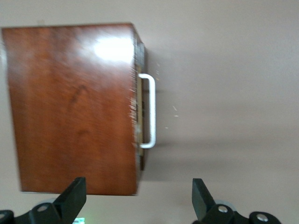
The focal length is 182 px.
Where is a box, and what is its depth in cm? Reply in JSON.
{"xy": [70, 107], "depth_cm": 35.8}
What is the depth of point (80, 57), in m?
0.343
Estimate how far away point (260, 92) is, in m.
0.530
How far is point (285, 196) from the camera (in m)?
0.566
